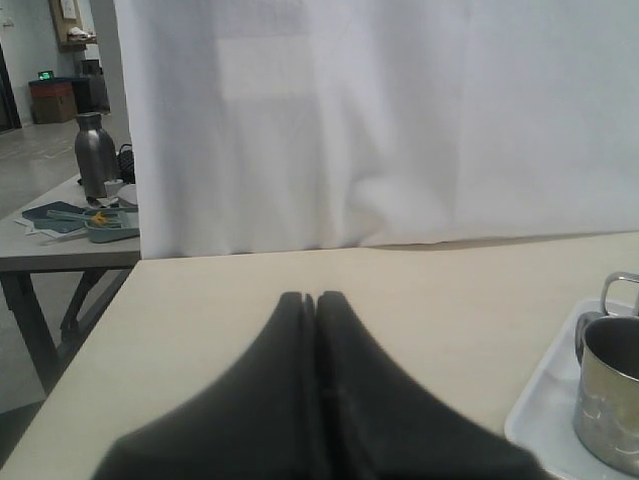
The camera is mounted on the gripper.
**Question:** What's the range from the camera to the side table near <59, 246>?
**Answer:** 88.3 centimeters

**Question:** Could you tell me how far apart the side table near <59, 246> and pixel <203, 236> really are?
**Answer:** 31.9 centimeters

**Question:** What distance is pixel <506, 271> from the camera at?
**Answer:** 62.9 centimeters

**Question:** How far off is the steel bottle near <96, 156> from whoever took this picture?
**Answer:** 110.8 centimeters

**Question:** What is the depth value of the mug near <614, 398>?
**Answer:** 34.8 centimeters

**Question:** Say which is more distant from the camera: the tray near <547, 412> or pixel <203, 236>.
**Answer:** pixel <203, 236>

